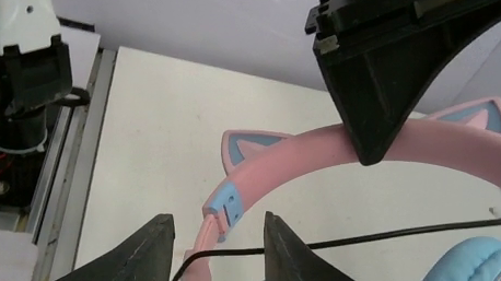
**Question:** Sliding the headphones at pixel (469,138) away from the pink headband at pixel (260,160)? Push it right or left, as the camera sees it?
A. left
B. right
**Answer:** B.

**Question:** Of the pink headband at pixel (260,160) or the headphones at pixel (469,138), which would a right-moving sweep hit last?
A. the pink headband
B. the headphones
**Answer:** B.

